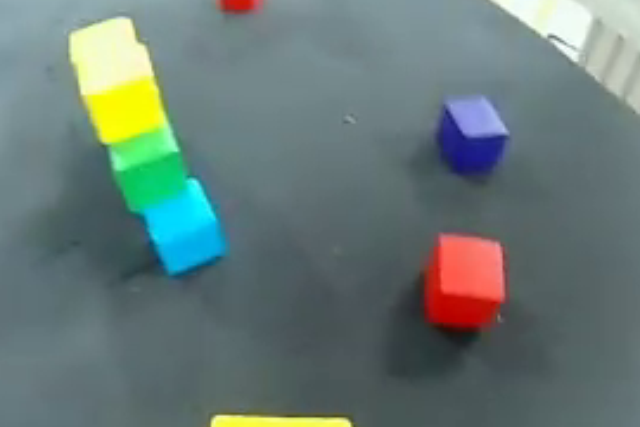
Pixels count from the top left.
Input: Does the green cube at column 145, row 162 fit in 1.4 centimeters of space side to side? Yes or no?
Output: no
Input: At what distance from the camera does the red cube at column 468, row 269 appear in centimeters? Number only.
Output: 21.1
